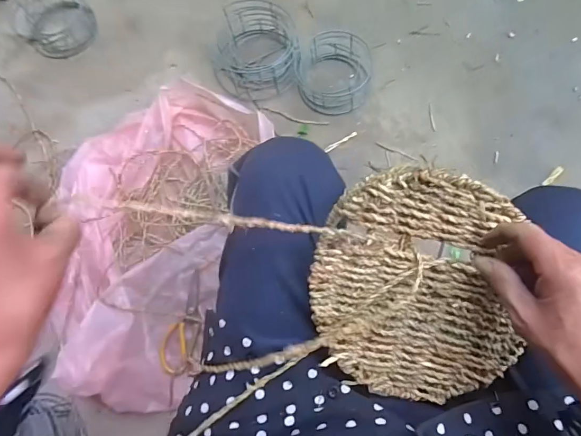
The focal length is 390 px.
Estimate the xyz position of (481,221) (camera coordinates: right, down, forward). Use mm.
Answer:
(170, 3, 337)

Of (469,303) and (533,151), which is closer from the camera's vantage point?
(469,303)

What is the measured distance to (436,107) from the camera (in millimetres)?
908

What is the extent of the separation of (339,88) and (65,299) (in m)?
0.74

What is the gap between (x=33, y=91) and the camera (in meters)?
1.04

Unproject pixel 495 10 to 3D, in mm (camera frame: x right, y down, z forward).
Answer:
(521, -528, 961)

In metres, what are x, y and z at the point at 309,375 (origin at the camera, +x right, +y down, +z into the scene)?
(0.019, 0.148, 0.369)

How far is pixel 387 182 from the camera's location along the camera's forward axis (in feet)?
1.12

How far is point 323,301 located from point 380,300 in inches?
2.05

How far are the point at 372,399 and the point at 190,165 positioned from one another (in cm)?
70.7

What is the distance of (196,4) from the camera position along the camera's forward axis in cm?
103.7

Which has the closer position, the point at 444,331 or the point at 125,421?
the point at 444,331

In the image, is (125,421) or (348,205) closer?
(348,205)

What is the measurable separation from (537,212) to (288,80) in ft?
2.22

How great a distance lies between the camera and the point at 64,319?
32.50 inches

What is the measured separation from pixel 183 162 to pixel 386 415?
738mm

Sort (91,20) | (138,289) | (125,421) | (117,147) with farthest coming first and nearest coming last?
(91,20), (117,147), (138,289), (125,421)

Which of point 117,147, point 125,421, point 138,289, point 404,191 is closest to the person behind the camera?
point 404,191

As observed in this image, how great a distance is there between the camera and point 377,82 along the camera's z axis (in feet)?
3.11

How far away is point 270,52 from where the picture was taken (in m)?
1.00

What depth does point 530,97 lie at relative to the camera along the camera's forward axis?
88.6 centimetres

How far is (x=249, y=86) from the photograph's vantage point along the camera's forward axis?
3.209 feet

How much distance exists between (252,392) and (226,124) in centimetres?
67.9
